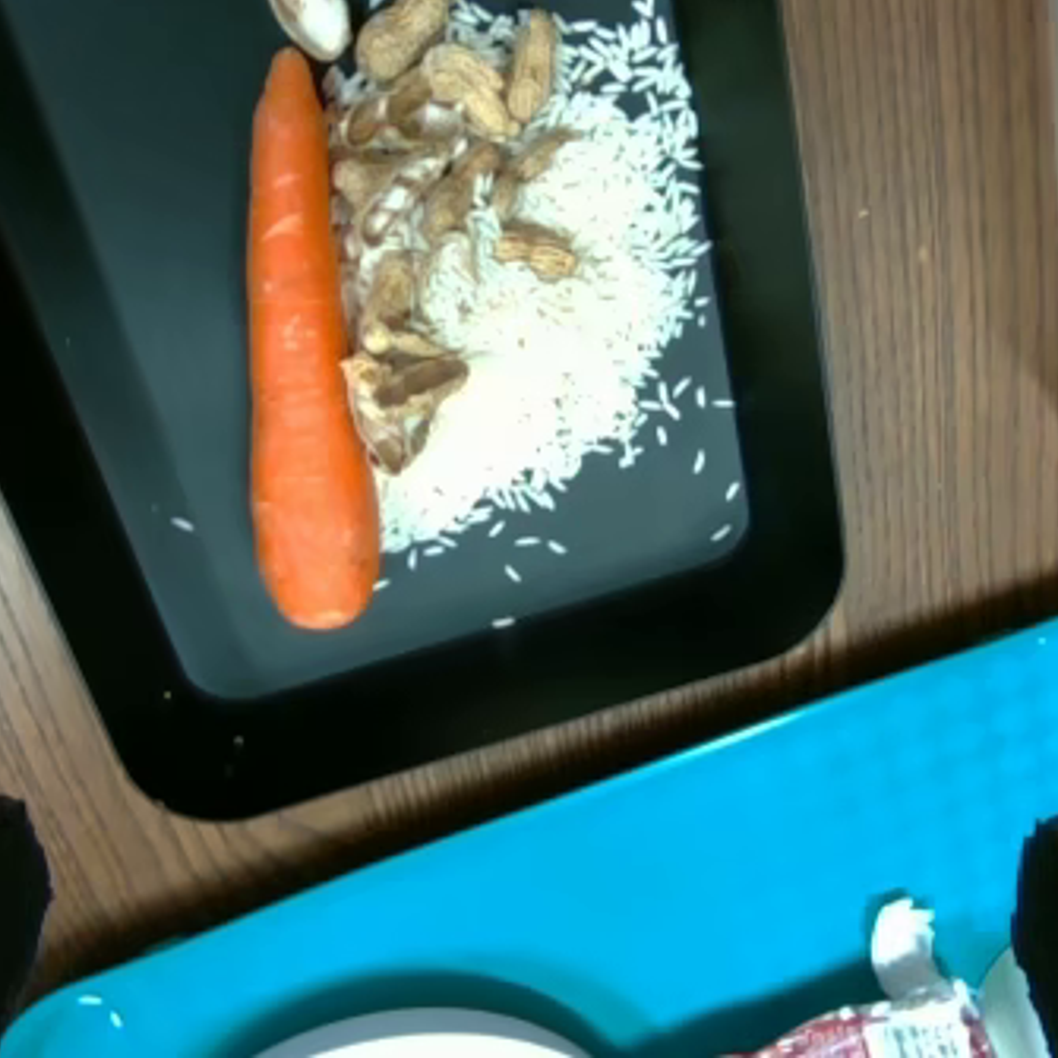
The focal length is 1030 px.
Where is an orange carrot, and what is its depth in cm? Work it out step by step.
Position in the image: (314, 336)
Endpoints: (269, 69), (325, 628)
Apparent span = sqrt((325 - 269)**2 + (628 - 69)**2) = 562 px
Actual span ~ 13.1 cm
Depth = focal length * actual span / apparent span = 1030 * 13.1 / 562 = 24.0 cm
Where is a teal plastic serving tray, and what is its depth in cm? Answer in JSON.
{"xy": [784, 841], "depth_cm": 34.6}
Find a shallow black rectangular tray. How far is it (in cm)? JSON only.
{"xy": [137, 396], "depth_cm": 25.5}
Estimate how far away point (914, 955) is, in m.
0.368
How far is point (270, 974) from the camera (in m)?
0.323
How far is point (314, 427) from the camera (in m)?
0.241
